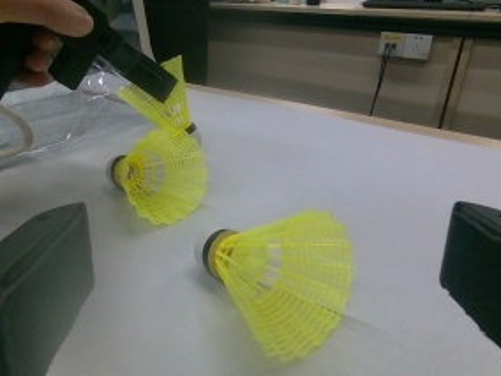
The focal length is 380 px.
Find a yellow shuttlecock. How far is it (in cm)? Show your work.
Pixel: (283, 263)
Edges: (259, 227), (332, 329)
Apparent span = sqrt((332 - 259)^2 + (329 - 227)^2) = 125 px
Real span: about 6.0 cm
Distance = focal length * real span / apparent span = 380 * 6.0 / 125 = 18.2 cm
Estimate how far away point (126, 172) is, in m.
0.275
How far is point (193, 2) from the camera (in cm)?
128.1
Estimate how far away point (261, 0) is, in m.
1.911
